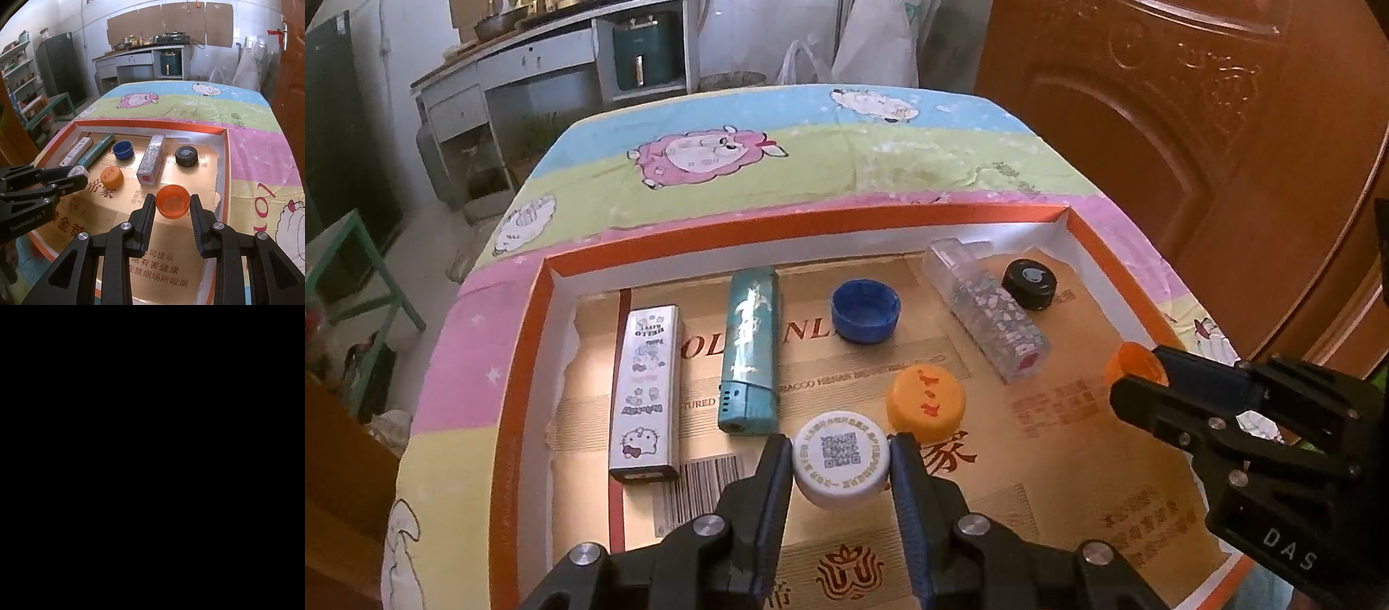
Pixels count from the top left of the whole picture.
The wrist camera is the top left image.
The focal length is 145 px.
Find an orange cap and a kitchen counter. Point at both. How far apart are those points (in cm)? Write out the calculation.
Orange cap: pixel (173, 204), depth ≈ 11.6 cm
Kitchen counter: pixel (138, 58), depth ≈ 126.0 cm
Gap in the image plane ≈ 120.9 cm
Depth gap = 126.0 - 11.6 = 114.4 cm
Total distance = √(gap in the image plane² + depth gap²) = √(120.9² + 114.4²) = 166.4 cm
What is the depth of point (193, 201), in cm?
10.5
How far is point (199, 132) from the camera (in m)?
0.206
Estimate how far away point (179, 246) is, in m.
0.122
